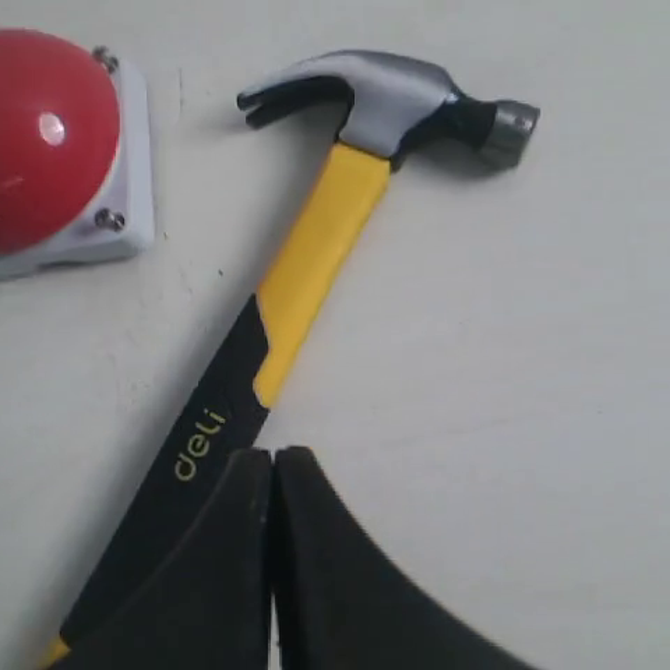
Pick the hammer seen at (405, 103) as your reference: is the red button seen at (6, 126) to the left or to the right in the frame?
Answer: Left.
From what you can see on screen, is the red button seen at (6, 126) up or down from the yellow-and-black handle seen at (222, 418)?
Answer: Up.
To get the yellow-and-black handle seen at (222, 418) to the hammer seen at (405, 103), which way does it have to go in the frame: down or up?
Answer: Up.
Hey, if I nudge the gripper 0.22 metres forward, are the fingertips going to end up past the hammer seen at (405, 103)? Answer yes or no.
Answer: Yes.
